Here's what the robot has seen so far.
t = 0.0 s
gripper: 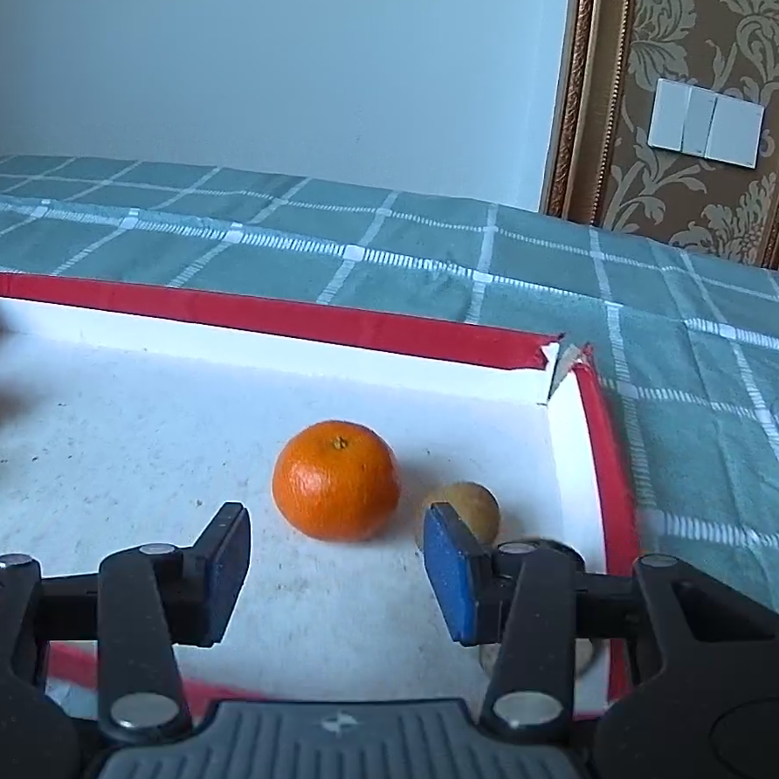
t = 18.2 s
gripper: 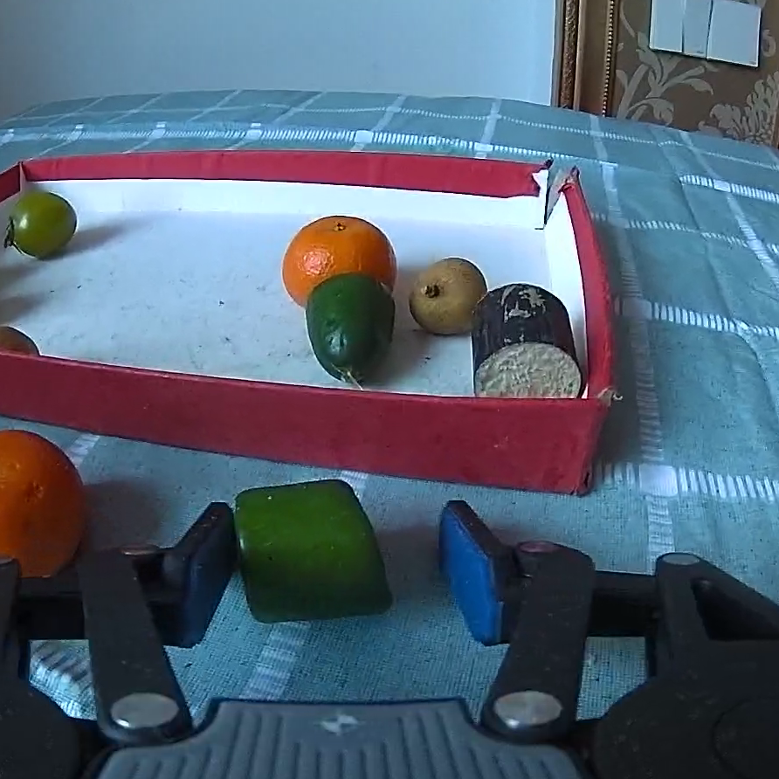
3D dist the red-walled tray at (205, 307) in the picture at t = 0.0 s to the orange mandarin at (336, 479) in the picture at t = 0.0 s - 13.6 centimetres
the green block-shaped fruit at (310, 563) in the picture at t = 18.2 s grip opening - 2.8 centimetres
